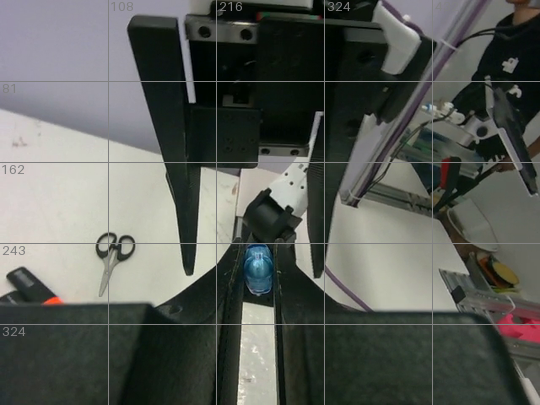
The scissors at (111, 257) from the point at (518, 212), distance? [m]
approximately 2.352 metres
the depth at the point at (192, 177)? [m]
approximately 0.174 metres
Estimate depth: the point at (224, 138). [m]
approximately 0.192 metres
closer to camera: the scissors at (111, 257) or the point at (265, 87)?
the point at (265, 87)
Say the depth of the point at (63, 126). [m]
approximately 0.756 metres
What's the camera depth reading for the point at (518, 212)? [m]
approximately 2.047 metres
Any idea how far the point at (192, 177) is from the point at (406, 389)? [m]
approximately 0.158 metres
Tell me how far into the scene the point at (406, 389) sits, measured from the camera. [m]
approximately 0.029 metres
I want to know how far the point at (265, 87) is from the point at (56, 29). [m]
approximately 0.694 metres
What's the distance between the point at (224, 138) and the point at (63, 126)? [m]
approximately 0.744 metres
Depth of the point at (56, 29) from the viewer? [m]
approximately 0.634 metres
